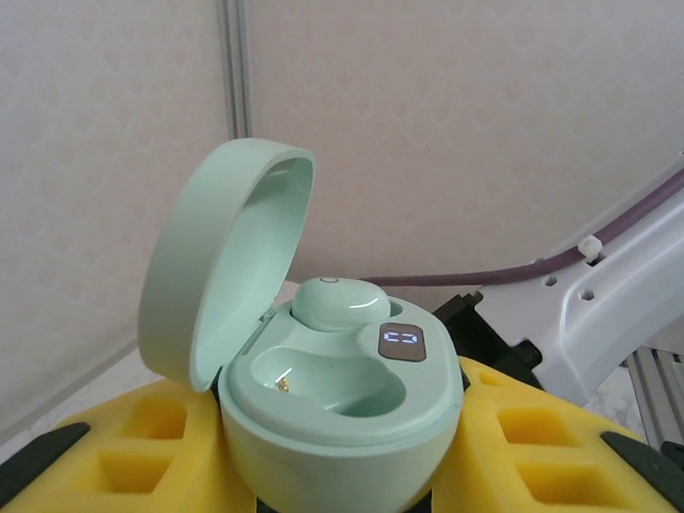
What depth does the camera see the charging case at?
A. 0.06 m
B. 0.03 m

A.

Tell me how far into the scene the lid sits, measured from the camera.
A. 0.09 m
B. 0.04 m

A.

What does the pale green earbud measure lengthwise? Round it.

0.02 m

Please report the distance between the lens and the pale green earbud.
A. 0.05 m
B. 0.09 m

B.

